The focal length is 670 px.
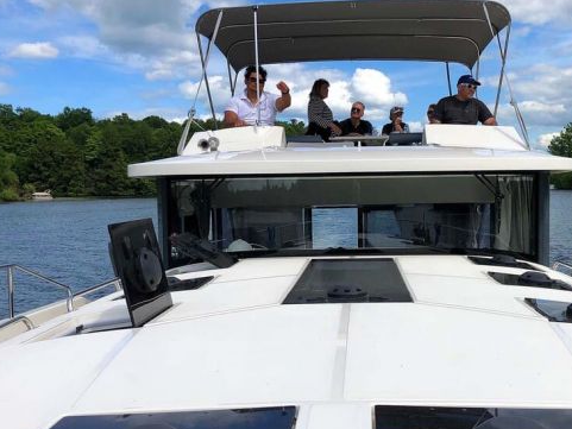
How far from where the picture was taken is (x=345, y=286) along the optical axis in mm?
3524

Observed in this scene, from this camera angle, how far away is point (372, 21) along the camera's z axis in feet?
24.2

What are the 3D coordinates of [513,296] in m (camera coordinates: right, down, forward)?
(1.22, 0.44, 3.50)

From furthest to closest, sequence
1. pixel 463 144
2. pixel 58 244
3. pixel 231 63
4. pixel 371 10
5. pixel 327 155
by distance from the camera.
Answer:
pixel 58 244
pixel 231 63
pixel 371 10
pixel 463 144
pixel 327 155

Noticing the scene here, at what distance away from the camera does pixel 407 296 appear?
341 centimetres

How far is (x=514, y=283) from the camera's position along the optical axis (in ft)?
12.8

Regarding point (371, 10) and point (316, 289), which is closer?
point (316, 289)

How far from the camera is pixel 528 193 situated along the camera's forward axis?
5152 mm

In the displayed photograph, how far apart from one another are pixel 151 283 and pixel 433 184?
2.52 m

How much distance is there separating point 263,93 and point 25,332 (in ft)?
12.5

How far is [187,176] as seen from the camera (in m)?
5.20

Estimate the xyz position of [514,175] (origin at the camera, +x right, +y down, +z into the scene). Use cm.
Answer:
(180, -31, 512)

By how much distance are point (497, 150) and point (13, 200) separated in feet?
273

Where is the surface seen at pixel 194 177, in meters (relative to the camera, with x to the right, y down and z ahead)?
(-0.69, -0.28, 5.18)

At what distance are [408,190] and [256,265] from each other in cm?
130

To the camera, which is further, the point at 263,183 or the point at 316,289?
the point at 263,183

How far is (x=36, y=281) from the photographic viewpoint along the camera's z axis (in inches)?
698

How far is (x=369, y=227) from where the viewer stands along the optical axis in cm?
508

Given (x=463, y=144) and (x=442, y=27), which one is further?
(x=442, y=27)

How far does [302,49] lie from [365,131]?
4.22 feet

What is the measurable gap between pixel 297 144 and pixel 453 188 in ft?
6.79

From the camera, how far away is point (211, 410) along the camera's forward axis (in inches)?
86.7

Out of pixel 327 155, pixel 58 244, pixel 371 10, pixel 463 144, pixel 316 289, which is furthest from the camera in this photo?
pixel 58 244
